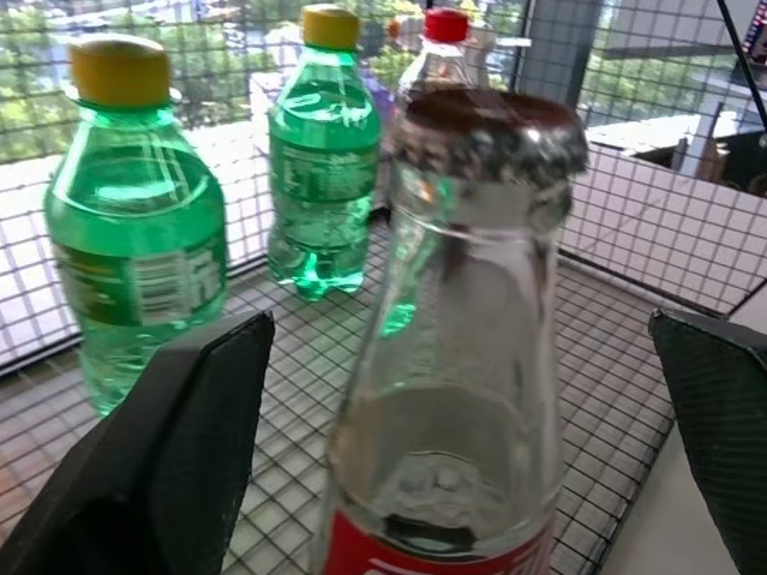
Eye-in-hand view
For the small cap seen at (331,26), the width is 1.1 inches.
